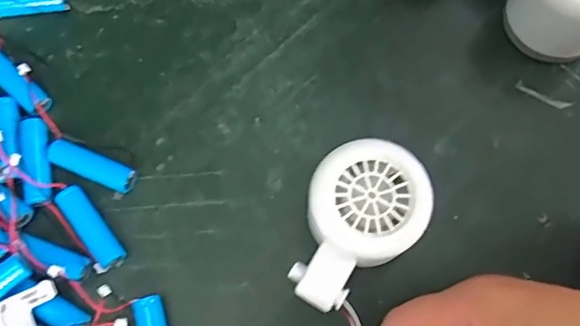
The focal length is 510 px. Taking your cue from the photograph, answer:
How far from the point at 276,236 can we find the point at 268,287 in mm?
28

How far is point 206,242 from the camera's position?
0.292m

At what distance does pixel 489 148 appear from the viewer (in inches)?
11.80

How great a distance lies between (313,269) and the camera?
252 mm

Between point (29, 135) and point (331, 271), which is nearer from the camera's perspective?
point (331, 271)

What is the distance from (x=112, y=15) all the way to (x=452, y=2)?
0.720ft

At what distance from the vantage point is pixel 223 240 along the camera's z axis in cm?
29.1

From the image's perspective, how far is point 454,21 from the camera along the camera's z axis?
12.72 inches

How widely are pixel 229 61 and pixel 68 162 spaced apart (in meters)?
0.113

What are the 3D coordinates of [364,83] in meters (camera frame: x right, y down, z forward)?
(0.045, -0.049, 0.313)

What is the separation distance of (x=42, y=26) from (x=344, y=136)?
20.5cm

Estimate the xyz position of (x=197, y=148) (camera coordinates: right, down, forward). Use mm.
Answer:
(-56, -9, 306)

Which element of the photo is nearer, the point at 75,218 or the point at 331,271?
the point at 331,271

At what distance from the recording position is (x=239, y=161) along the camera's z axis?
0.303m

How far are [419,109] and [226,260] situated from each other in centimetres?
14.5

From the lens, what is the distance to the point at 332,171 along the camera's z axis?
248mm

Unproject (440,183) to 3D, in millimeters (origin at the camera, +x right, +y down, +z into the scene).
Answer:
(87, 12, 294)

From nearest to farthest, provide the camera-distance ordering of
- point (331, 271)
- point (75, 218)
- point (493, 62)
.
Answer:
point (331, 271)
point (75, 218)
point (493, 62)

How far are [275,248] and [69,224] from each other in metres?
0.115

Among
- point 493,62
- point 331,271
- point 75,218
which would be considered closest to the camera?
point 331,271

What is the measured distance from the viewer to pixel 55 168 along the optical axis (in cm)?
29.9

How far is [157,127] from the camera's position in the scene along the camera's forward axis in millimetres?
308
